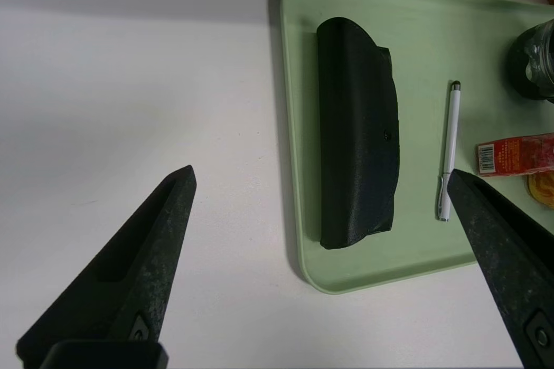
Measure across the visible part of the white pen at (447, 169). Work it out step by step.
Physical size ≈ 13.8 cm
Edges: (443, 220), (455, 80)
Size in the image = sqrt((455 - 443)^2 + (220 - 80)^2) = 141 px
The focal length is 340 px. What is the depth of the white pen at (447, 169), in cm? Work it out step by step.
Distance = focal length * physical size / size in the image = 340 * 13.8 / 141 = 33.3 cm
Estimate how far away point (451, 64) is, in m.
0.34
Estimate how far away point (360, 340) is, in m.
0.30
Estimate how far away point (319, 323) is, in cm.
29.1
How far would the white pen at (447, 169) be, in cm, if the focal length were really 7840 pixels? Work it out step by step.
Distance = focal length * physical size / size in the image = 7840 * 13.8 / 141 = 767.3 cm
